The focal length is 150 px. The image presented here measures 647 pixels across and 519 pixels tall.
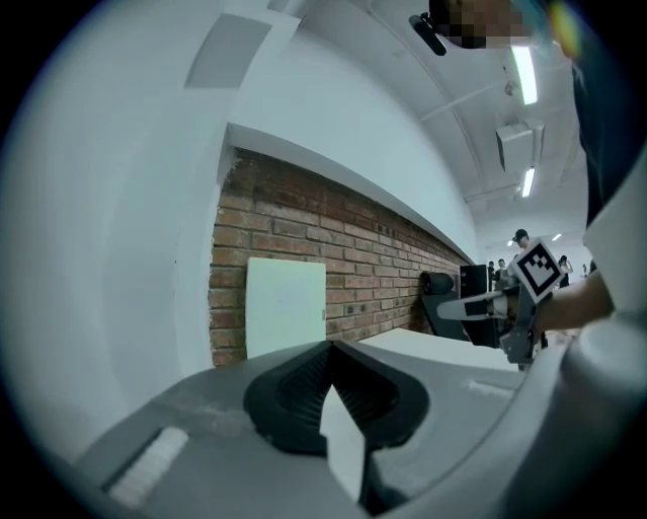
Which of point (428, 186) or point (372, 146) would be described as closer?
point (372, 146)

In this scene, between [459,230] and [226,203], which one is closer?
[226,203]

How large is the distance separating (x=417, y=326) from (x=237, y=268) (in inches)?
45.49

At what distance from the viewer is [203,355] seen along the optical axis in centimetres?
27.6

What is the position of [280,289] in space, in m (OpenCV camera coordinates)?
(-0.117, 0.082, 0.408)

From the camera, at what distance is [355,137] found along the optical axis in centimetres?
52.7

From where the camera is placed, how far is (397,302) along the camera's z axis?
80.7 centimetres

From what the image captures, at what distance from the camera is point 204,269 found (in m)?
0.342

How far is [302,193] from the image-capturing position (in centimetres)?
55.4

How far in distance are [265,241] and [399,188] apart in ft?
2.173

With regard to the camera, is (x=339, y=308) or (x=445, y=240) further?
(x=445, y=240)

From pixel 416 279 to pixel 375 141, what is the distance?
2.921ft

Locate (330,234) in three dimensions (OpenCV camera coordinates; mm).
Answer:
(28, -99, 605)

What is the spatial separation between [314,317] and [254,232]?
0.322 meters

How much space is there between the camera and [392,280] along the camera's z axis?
0.800 meters

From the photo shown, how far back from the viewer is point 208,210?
0.334 metres

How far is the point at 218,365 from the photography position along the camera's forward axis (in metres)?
0.337

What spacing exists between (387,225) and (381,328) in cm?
56.9

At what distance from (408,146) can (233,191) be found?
1118 millimetres

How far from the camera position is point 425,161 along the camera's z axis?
3.293 feet

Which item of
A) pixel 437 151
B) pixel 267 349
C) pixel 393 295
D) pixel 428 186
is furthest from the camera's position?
pixel 437 151

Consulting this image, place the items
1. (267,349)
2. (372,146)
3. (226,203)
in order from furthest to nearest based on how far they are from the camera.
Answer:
(372,146) > (226,203) > (267,349)

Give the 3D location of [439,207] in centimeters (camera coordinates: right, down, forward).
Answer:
(95.1, -43.5, 103.7)
